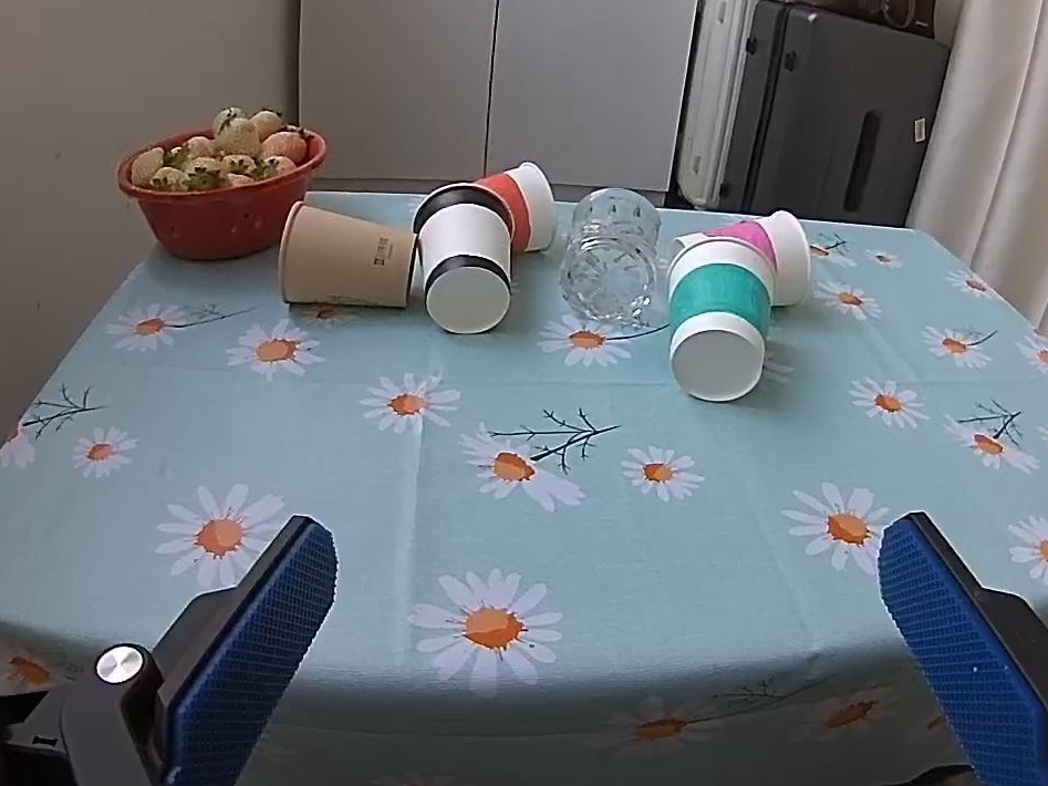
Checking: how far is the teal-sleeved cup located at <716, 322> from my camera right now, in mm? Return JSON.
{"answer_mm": 385}

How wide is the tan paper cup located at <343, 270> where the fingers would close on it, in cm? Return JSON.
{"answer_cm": 6.0}

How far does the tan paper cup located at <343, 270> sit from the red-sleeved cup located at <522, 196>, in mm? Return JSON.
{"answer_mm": 153}

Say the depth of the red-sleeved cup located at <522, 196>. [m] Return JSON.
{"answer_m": 0.510}

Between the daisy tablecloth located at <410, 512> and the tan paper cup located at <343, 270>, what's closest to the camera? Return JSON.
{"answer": "daisy tablecloth"}

